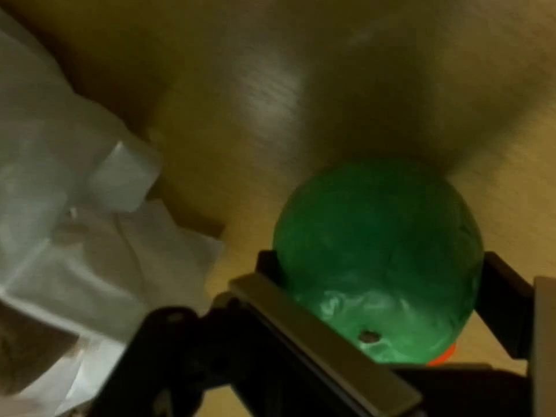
- green ball (x, y): x=376, y=243
- how much farther the spot at x=548, y=63 is than the white bag at x=18, y=145: 28mm
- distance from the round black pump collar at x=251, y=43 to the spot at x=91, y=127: Not visible
